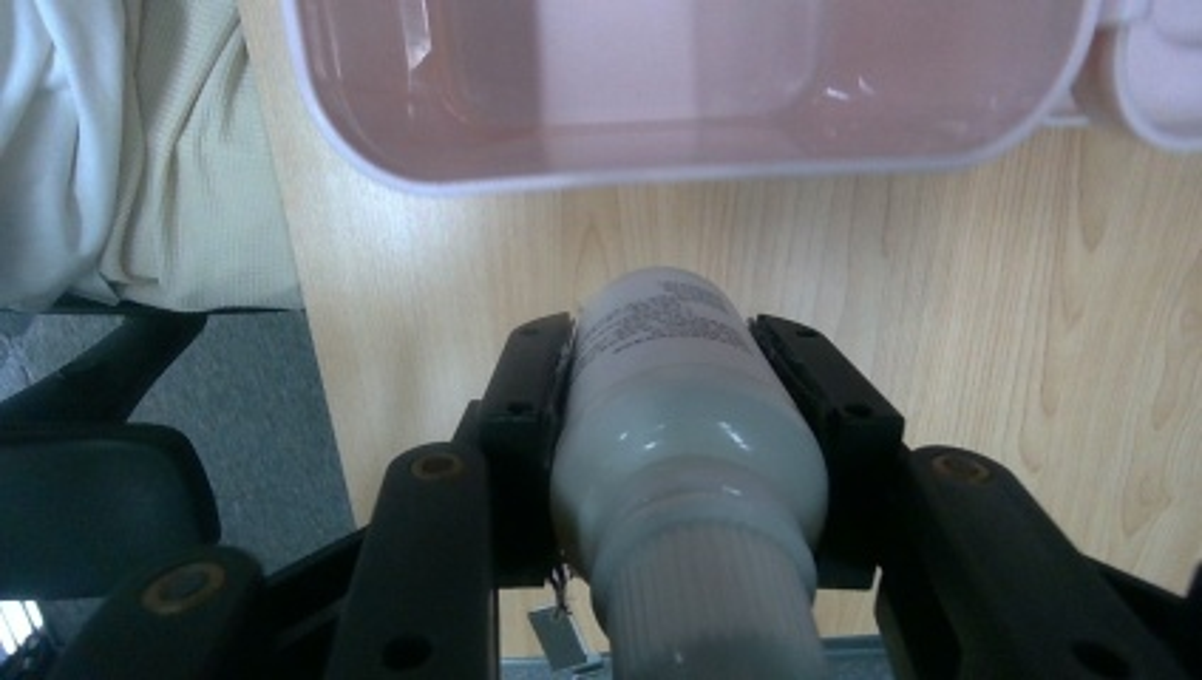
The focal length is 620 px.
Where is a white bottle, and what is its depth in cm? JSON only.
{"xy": [690, 471], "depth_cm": 6.4}
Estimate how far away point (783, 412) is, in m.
0.072
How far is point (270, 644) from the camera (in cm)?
6.1
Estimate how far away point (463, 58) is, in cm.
23.1
